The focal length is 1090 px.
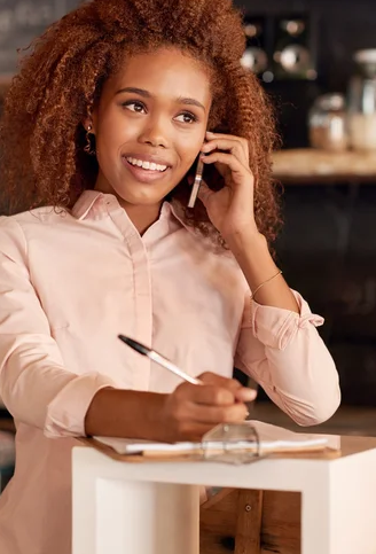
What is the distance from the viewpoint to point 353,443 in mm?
1057

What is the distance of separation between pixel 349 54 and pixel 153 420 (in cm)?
216

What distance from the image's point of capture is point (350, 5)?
9.71 feet

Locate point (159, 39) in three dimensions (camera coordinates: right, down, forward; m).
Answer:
(-0.04, -0.30, 1.39)

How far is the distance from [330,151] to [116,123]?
1416mm

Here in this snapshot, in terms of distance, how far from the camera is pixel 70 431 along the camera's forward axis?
3.55 feet

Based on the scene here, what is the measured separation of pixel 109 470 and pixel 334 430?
6.14ft

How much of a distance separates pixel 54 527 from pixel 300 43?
1.99 m

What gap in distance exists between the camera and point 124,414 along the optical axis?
40.1 inches

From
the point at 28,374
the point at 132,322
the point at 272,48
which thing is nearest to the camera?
the point at 28,374

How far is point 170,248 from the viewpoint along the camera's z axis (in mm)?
1452

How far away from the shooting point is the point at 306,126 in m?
3.03

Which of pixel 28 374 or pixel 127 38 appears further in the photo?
pixel 127 38

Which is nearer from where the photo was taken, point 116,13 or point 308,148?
point 116,13

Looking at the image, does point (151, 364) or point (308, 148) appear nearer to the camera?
point (151, 364)

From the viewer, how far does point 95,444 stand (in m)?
1.01

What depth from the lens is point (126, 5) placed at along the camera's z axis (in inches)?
55.1

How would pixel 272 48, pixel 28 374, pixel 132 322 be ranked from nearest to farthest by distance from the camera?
pixel 28 374
pixel 132 322
pixel 272 48

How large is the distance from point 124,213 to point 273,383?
11.4 inches

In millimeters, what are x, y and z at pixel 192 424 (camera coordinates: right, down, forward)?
(3, 127, 946)

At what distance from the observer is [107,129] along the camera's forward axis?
1.38 m

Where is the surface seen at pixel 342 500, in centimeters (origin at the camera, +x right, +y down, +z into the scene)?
(13, 19, 94)
